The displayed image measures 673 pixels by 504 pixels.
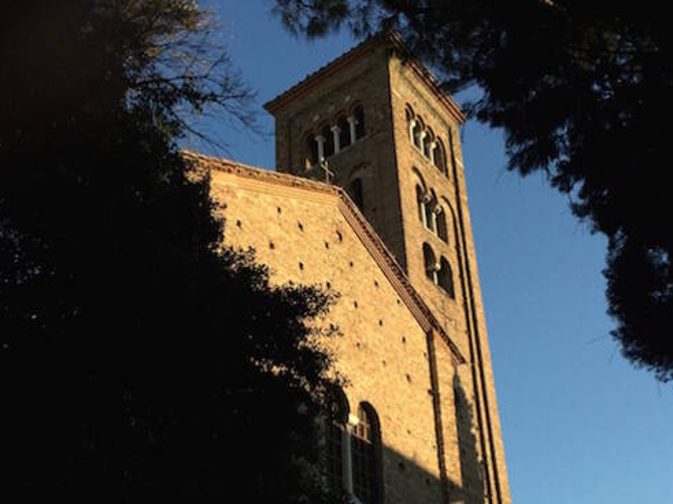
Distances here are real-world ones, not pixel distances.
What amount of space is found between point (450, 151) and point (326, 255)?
14599mm

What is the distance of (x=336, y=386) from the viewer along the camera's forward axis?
8931 mm

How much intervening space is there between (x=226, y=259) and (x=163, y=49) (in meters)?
3.15

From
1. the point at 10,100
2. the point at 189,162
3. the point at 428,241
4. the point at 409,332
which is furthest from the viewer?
the point at 428,241

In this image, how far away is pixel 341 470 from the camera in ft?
40.8

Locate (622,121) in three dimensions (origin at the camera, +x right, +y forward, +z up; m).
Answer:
(2.29, 6.88, 1.05)

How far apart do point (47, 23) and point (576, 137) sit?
4.24 m

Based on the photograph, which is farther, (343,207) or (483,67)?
(343,207)

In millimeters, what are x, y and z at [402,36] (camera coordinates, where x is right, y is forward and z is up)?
(609, 7925, 1997)

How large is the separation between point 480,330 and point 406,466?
32.6ft

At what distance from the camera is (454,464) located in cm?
1486

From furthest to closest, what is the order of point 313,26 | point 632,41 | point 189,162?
point 189,162 → point 313,26 → point 632,41

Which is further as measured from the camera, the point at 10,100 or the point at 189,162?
the point at 189,162

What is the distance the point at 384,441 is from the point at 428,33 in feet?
24.8

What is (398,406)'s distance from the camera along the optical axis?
46.8 feet

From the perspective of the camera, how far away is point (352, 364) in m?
13.6

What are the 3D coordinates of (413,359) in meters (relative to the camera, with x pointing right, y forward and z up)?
(1.38, 15.41, -1.94)

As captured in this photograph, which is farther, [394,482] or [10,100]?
[394,482]

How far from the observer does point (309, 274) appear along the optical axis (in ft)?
45.1

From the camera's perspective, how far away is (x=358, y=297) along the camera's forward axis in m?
14.6

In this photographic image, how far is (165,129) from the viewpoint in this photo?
7.58 meters

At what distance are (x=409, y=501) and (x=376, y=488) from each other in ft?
2.55

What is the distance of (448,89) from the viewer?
7717 millimetres
